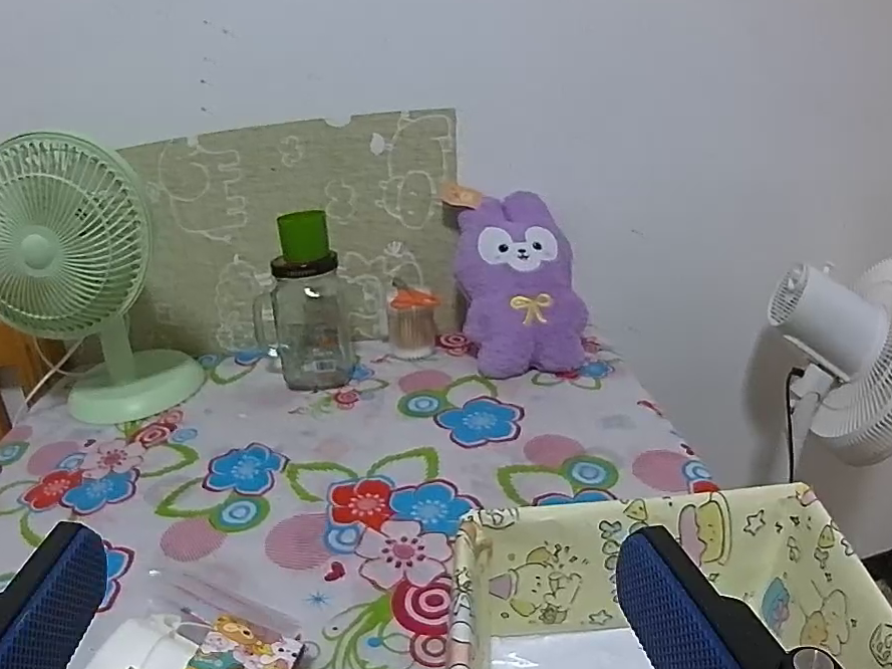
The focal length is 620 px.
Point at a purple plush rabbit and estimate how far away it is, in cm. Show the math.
Location: (513, 257)
Edges: (466, 294), (571, 276)
Span in pixels = sqrt((571 - 466)^2 + (294 - 276)^2) = 107 px
Actual span ≈ 11.9 cm
Depth = focal length * actual span / span in pixels = 620 * 11.9 / 107 = 69.0 cm
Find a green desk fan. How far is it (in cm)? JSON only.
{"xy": [55, 234], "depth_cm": 51.8}
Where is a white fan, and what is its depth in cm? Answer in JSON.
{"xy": [880, 343], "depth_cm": 56.1}
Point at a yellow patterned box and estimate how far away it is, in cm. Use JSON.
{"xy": [529, 570], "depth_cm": 29.2}
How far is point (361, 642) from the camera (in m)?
0.339
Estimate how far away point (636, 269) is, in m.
0.751
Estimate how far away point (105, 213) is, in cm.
52.8
